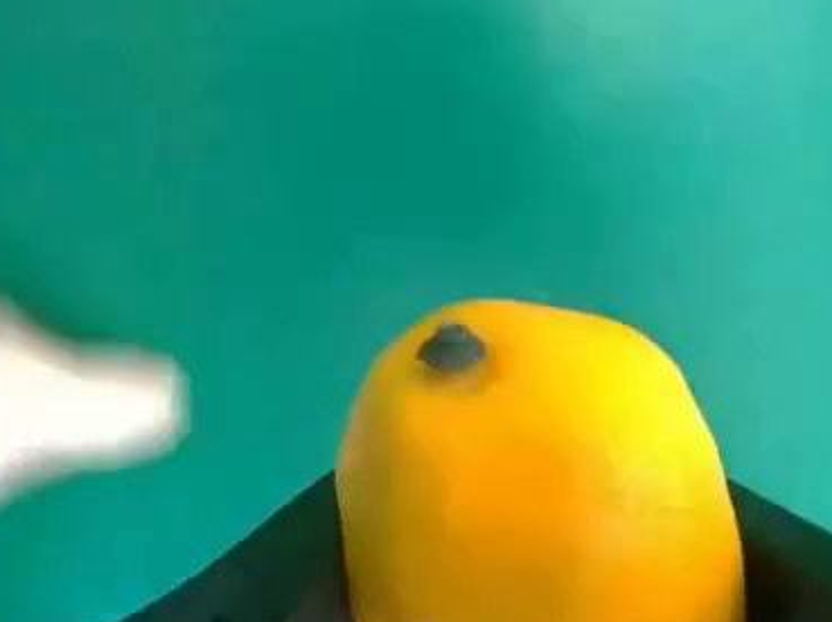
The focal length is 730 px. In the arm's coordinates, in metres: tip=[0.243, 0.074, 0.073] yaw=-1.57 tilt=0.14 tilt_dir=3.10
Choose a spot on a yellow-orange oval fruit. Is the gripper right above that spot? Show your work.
Yellow-orange oval fruit: pixel (535, 530)
Where the gripper would land: (548, 497)
Offset right in the picture ≈ -0.004 m
Offset up in the picture ≈ 0.021 m (measured in the arm's xy plane; from this camera angle, the point appears below the landing spot)
Picture right, in the arm's axes = (cos(yaw), sin(yaw)) = (cos(-1.57), sin(-1.57)) = (0.001, -1.000)
Picture up, in the arm's axes = (-sin(yaw), cos(yaw)) = (1.000, 0.001)
Move = offset right × picture right + offset up × picture up = -0.004 × (0.001, -1.000) + 0.021 × (1.000, 0.001) = (0.021, 0.004) m
Target = tip + move = (0.243, 0.074) + (0.021, 0.004) = (0.264, 0.078) m
Length of the move = √(0.021² + 0.004²) = 0.021 m
Lined up (within 0.02 m)? 0.021 ≥ 0.02, so no
